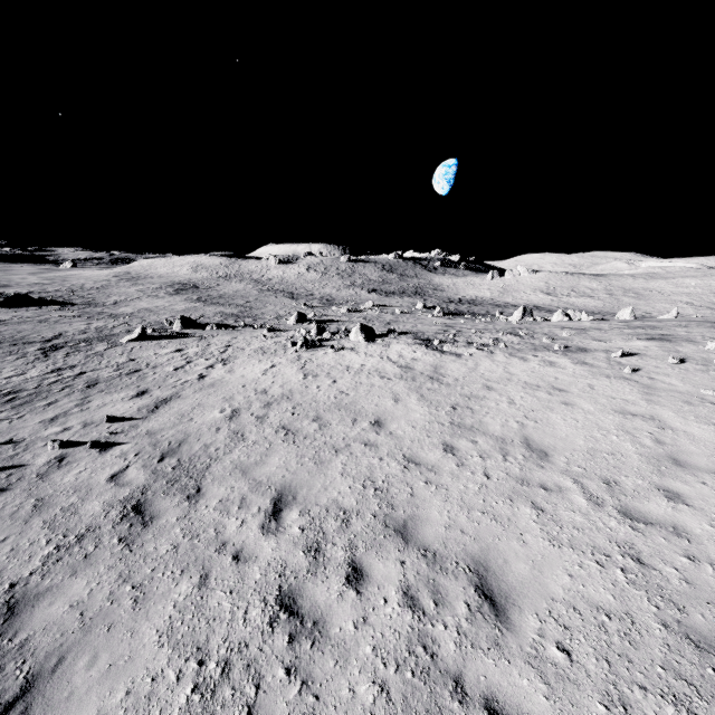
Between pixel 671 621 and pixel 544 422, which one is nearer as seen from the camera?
pixel 671 621

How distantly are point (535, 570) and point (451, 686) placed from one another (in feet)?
6.97

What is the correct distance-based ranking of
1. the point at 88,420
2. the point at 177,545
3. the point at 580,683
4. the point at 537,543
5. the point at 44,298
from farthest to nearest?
the point at 44,298 → the point at 88,420 → the point at 177,545 → the point at 537,543 → the point at 580,683

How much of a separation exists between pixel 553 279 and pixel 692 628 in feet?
281

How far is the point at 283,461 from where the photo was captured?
8.73 meters

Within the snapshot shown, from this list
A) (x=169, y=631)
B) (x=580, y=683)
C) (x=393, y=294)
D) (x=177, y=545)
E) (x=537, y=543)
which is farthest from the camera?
(x=393, y=294)

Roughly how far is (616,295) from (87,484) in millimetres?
78421

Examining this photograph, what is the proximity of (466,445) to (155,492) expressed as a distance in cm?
719

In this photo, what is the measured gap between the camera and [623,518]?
240 inches

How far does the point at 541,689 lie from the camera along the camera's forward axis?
12.8 feet

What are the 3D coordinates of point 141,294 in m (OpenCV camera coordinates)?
(-37.28, -10.89, 61.66)

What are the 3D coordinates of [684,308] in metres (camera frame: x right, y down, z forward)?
(47.73, -7.10, 52.22)

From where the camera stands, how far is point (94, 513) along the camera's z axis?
283 inches

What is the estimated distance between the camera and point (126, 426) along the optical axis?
37.2 feet

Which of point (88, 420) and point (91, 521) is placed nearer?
point (91, 521)

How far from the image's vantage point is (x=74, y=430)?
1116 cm

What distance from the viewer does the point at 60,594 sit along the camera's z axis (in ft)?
17.7

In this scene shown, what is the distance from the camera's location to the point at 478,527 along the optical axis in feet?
20.3

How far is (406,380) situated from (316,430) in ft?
15.7

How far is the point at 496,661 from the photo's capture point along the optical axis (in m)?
4.20

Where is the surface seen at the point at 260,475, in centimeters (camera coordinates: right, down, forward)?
(-223, 271, 823)

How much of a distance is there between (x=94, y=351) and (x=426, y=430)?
24.1 m

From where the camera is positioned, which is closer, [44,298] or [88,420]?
[88,420]
